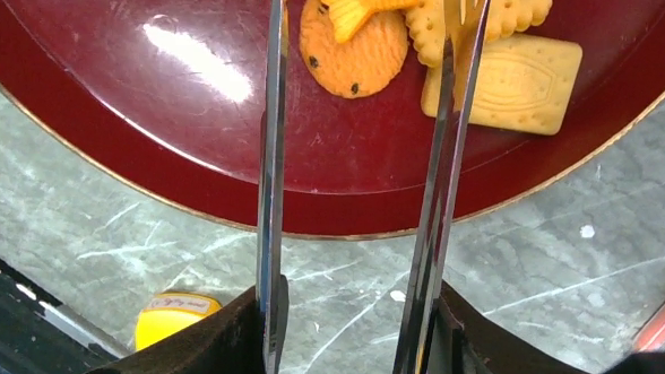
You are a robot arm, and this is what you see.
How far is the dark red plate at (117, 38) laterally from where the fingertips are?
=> 9.6 centimeters left
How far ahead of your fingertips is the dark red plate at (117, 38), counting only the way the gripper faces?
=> 9.8 centimeters
